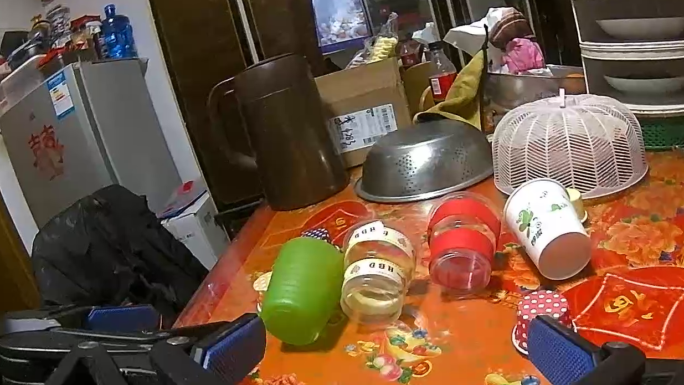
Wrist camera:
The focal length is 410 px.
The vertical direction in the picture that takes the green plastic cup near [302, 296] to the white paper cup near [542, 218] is up.
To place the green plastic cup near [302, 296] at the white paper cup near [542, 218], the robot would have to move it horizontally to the right in the image.
